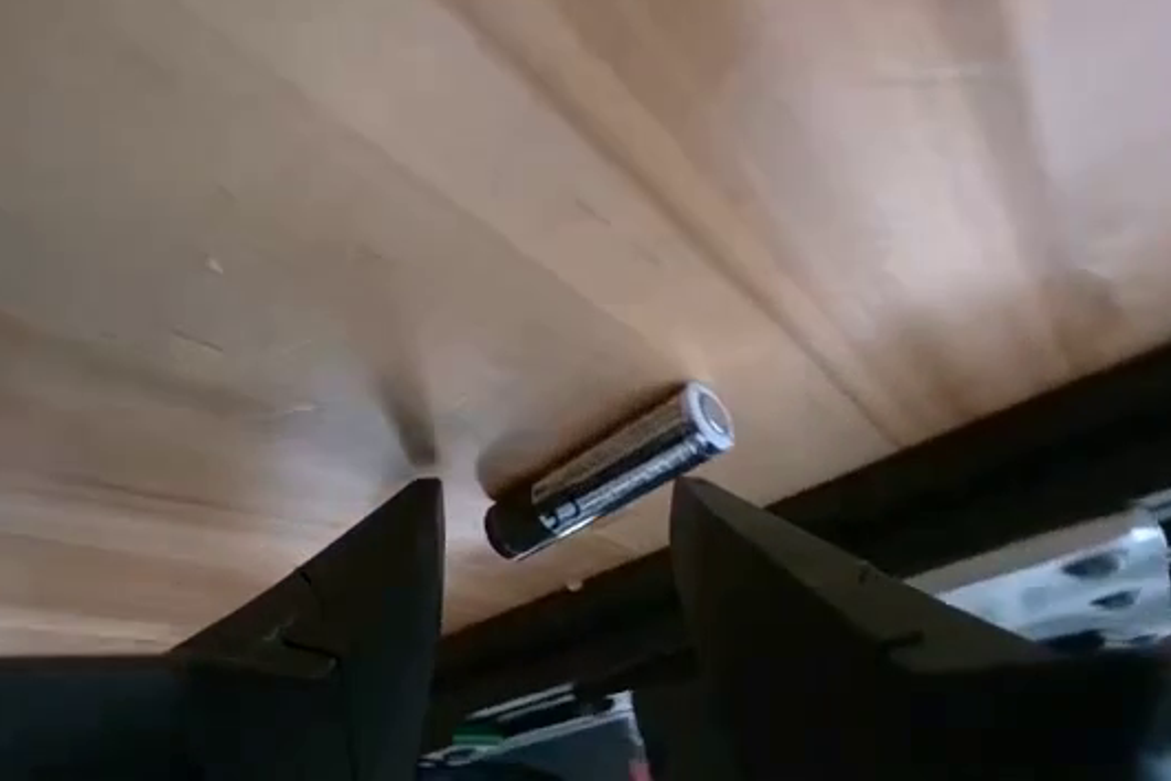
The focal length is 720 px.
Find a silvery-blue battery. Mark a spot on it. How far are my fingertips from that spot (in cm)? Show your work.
Where the fingertips would meet: pixel (568, 510), depth ≈ 10.9 cm
Silvery-blue battery: pixel (675, 435), depth ≈ 10.2 cm
Ahead = object depth − fingertip depth = 10.2 − 10.9 = -0.7 cm
Right of the fingertips ≈ 1.5 cm
Down from the fingertips ≈ -1.2 cm
Total distance = √(ahead² + right² + down²) = √((-0.7)² + 1.5² + (-1.2)²) = 2.0 cm
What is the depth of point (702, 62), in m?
0.060
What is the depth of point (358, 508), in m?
0.119
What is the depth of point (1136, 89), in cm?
7.1
